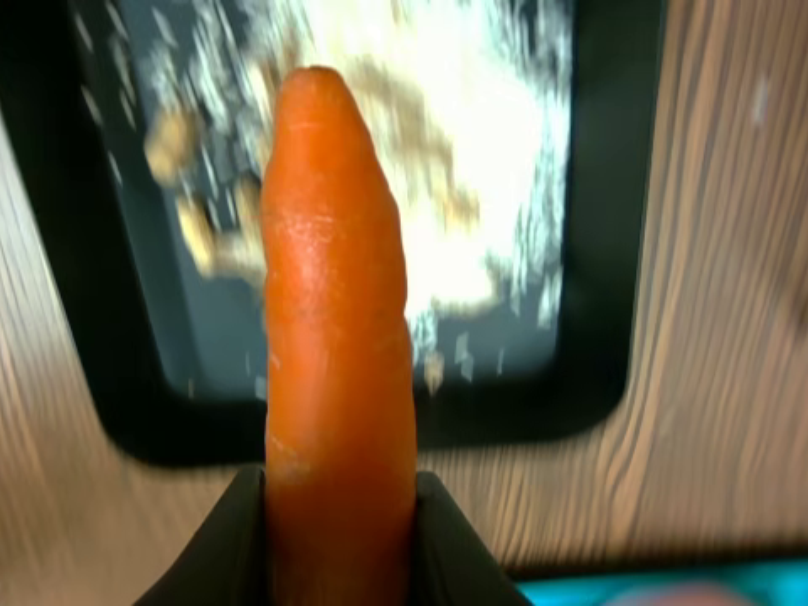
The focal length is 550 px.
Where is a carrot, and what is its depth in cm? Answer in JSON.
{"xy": [342, 409], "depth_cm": 7.6}
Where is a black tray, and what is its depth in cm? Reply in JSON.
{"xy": [103, 216], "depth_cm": 20.2}
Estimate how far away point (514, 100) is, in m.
0.185
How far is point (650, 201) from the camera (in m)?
0.201
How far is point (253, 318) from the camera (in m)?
0.222
